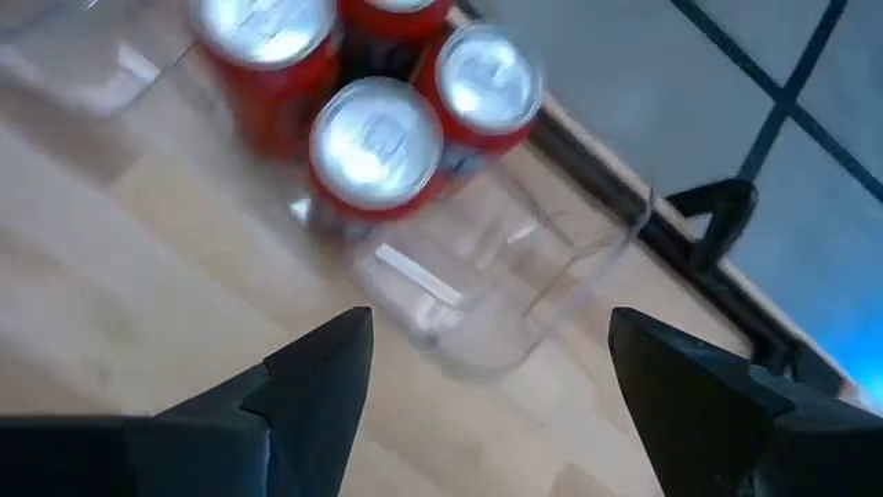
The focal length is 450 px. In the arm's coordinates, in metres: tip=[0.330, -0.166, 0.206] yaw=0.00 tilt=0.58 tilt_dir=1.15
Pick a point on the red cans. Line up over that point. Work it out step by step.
Red cans: at (375, 138)
Going straight down, the gripper lands at: (381, 325)
Error right in the picture: about -0.020 m
Error up in the picture: about 0.079 m
Picture right, in the arm's axes = (cos(yaw), sin(yaw)) = (cos(0.00), sin(0.00)) = (1.000, 0.000)
Picture up, in the arm's axes = (-sin(yaw), cos(yaw)) = (0.000, 1.000)
Move = error right * picture right + error up * picture up = -0.020 * (1.000, 0.000) + 0.079 * (0.000, 1.000) = (-0.020, 0.079) m
New position = tip + move = (0.330, -0.166) + (-0.020, 0.079) = (0.310, -0.087) m
Length of the move = sqrt((-0.020)^2 + 0.079^2) = 0.081 m
Lined up already (within 0.02 m)? 0.081 >= 0.02, so no
